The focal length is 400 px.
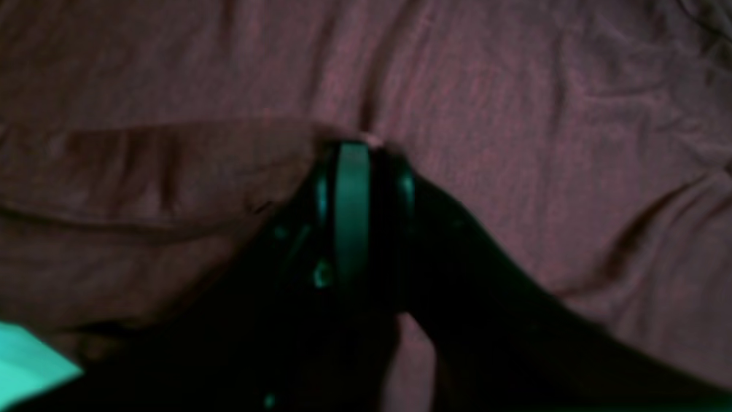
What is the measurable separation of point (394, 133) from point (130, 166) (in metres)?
0.095

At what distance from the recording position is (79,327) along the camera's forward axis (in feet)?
0.417

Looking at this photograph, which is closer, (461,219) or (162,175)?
(461,219)

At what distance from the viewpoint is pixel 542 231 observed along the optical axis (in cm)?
16.5

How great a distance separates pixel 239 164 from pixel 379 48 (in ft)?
0.247

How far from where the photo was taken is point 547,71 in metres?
0.177

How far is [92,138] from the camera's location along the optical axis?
0.137 metres

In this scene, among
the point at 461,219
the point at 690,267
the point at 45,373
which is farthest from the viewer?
the point at 690,267

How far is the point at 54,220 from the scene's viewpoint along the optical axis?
12.9cm

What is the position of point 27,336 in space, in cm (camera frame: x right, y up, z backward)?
(-10.5, -4.0, -12.6)

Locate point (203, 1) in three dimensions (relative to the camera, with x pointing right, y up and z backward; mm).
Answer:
(-63, 80, -152)

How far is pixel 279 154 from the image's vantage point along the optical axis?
0.146 m

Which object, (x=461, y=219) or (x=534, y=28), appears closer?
(x=461, y=219)

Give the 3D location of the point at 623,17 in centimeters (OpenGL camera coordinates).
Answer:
(12.7, 9.3, -19.0)

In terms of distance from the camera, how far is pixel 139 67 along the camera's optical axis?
14.4cm

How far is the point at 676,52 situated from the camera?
0.193 m

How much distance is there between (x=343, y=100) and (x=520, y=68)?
0.082 meters

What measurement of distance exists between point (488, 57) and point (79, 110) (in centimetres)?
16.1

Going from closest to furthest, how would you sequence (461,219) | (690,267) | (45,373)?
(461,219) → (45,373) → (690,267)

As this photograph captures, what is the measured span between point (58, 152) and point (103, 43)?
0.043 metres

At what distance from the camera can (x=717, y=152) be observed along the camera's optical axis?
0.185 m

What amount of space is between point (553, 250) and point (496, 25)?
102mm

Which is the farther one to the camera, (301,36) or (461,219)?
(301,36)
